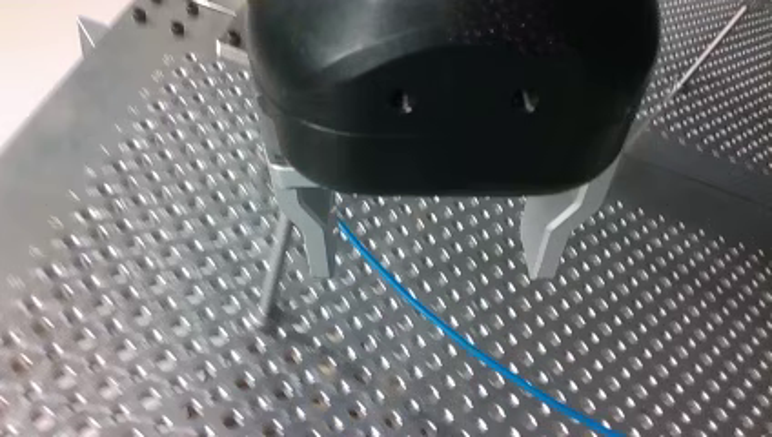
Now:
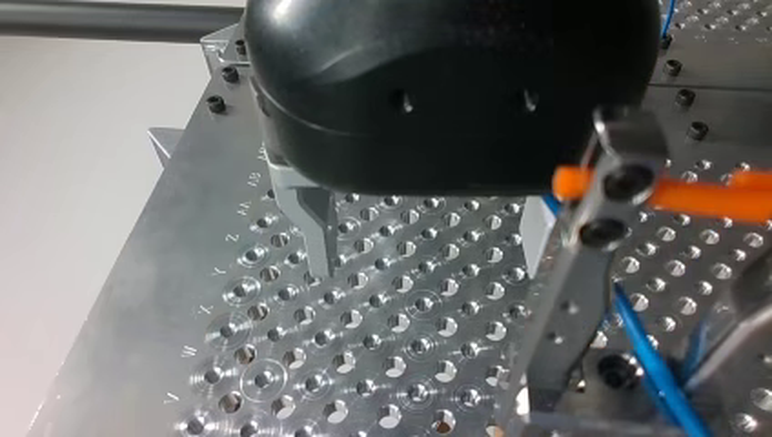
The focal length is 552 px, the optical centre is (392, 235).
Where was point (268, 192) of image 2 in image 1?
[168, 90]
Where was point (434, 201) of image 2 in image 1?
hidden
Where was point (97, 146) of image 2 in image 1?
[32, 24]
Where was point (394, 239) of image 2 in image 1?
[250, 143]
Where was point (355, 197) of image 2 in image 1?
[231, 111]
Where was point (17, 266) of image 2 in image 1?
out of view
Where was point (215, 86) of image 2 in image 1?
[143, 5]
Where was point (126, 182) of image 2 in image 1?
[52, 58]
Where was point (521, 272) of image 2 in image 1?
hidden
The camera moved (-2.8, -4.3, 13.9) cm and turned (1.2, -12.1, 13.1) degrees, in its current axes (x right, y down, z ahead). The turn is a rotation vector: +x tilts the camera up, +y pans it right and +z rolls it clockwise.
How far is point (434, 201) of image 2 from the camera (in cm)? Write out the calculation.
In image 1: hidden, so can't triangulate
Depth ≈ 27.6 cm
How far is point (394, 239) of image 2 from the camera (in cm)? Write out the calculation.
In image 1: (250, 143)
Lens distortion: small
Corrected for the turn = (250, 143) rotated by (-1.2, 12.1, -13.1) degrees = (354, 178)
Parallax in y = 178 - 239 = -61 px
Pixels from centre = 178 - 235 = -57 px
Depth = (focal length * move down - pixels from centre * move ahead) / parallax = (552 * (-4.3) - (-57) * 13.9) / (-61) = (-2373.6 - (-792.3)) / (-61) = -1581.3 / (-61) = 25.9 cm
